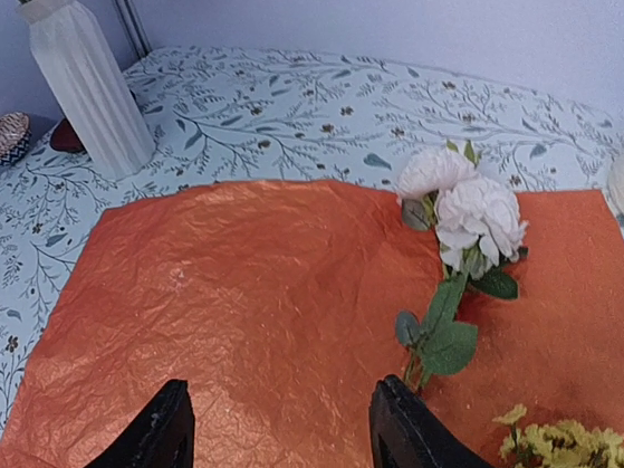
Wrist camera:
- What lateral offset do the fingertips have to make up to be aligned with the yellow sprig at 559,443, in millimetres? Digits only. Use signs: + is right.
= +166
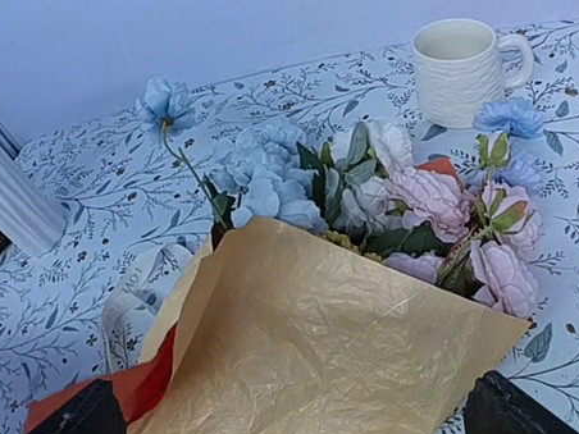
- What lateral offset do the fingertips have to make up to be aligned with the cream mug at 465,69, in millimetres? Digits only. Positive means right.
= +167
